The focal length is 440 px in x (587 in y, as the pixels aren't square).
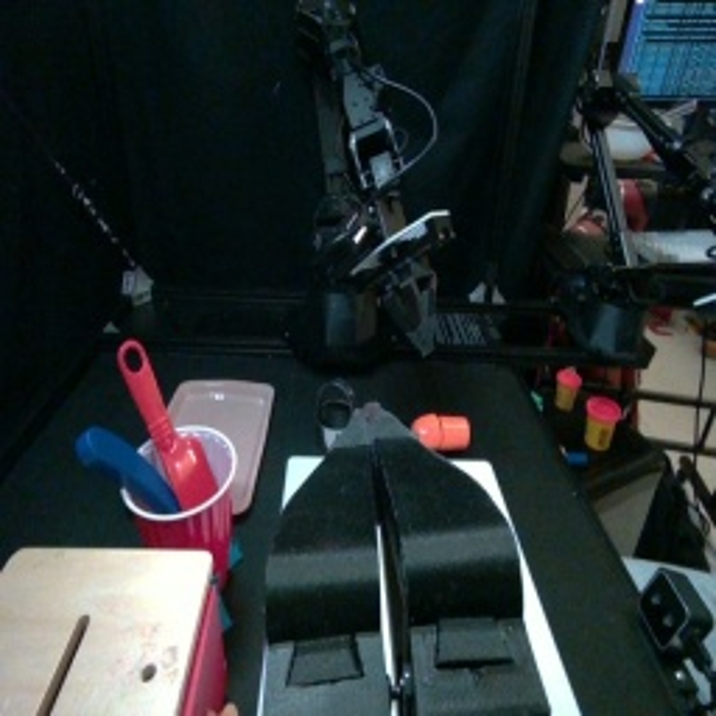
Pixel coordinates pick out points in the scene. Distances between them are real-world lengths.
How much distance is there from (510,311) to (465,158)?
9.85 inches

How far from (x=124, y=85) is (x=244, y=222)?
0.28m

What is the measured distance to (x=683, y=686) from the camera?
0.39 m

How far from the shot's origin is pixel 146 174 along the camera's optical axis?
0.89 m

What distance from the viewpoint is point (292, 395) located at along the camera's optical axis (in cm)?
68.7

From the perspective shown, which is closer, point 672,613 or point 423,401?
point 672,613

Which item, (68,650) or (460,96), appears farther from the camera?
(460,96)

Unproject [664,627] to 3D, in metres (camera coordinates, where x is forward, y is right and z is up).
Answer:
(0.405, 0.285, -0.187)

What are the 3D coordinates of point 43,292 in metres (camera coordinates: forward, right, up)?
(0.652, -0.475, 0.078)

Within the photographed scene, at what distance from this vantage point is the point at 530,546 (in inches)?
19.92

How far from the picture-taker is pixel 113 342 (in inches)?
29.84

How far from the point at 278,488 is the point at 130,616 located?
0.27m

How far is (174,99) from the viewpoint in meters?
0.85

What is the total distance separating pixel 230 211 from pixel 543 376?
2.502 ft

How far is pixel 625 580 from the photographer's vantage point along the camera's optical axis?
47.7cm

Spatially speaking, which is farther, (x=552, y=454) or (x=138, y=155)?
(x=138, y=155)

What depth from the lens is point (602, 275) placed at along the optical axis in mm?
777

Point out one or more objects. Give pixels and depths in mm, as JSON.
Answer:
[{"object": "carrot", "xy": [440, 429], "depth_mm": 595}]
